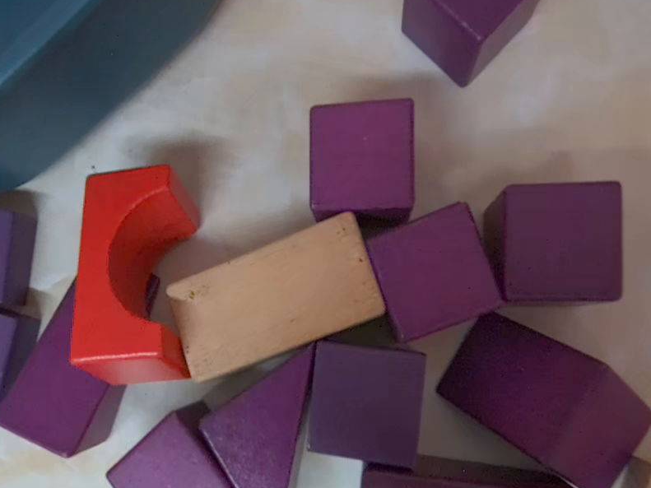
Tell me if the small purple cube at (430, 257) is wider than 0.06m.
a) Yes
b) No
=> b
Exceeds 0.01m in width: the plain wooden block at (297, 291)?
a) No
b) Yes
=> b
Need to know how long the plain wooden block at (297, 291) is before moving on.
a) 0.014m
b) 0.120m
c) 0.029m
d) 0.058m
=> d
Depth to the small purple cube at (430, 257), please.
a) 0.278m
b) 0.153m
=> b
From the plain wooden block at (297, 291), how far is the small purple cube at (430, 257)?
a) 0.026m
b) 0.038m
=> b
